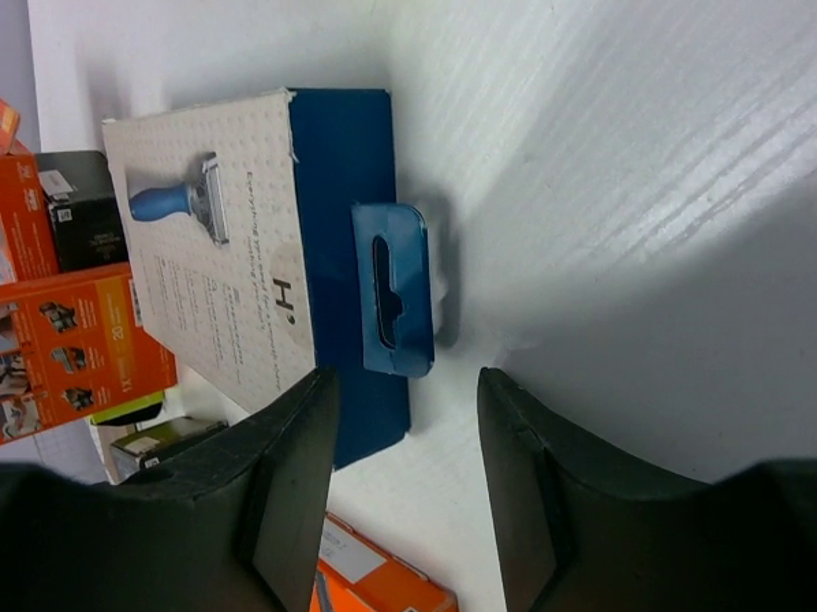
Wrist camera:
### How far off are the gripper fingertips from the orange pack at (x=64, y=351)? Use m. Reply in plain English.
The separation between the fingertips and the orange pack at (x=64, y=351) measures 0.281 m.

